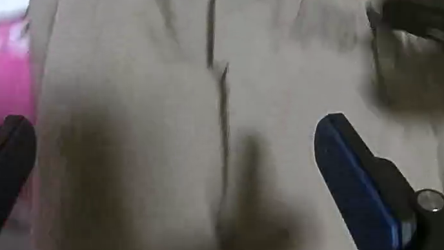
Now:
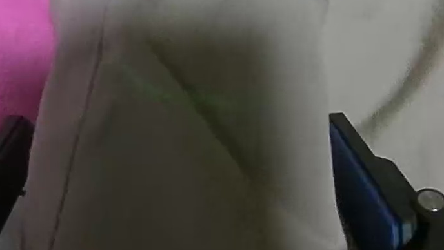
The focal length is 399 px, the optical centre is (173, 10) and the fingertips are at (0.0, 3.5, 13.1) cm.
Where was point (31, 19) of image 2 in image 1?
[20, 103]
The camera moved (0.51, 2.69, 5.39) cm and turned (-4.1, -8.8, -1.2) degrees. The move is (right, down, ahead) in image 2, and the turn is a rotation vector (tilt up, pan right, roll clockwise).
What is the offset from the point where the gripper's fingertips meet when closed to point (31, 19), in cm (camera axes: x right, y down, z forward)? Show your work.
Match in image 1: (20, 103)
Lens distortion: too large to triangulate
Depth by eye: about 13.7 cm
Right of the camera: about -5.1 cm
Down from the camera: about 0.3 cm
From the fingertips = (right, down, depth) - fingertips = (-5.1, 0.3, 13.7) - (0.0, 3.5, 13.1) = (-5.1, -3.2, 0.6) cm
Would the fingertips close on that exact spot? no
